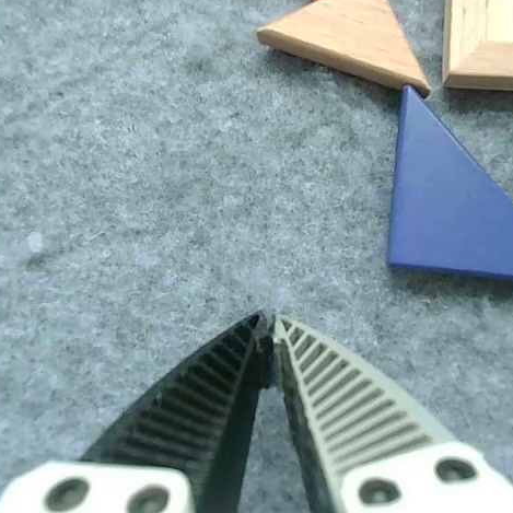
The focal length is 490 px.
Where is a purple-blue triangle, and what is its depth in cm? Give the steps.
Position in the image: (456, 223)
Endpoints: (398, 266), (495, 181)
Span in pixels = √((495 - 398)² + (266 - 181)²) = 129 px
Real span ≈ 3.2 cm
Depth = focal length × real span / span in pixels = 490 × 3.2 / 129 = 12.2 cm
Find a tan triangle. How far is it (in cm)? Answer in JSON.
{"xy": [349, 32], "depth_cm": 12.7}
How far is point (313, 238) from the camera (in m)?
0.13
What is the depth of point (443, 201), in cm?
12.2
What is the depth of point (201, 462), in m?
0.08
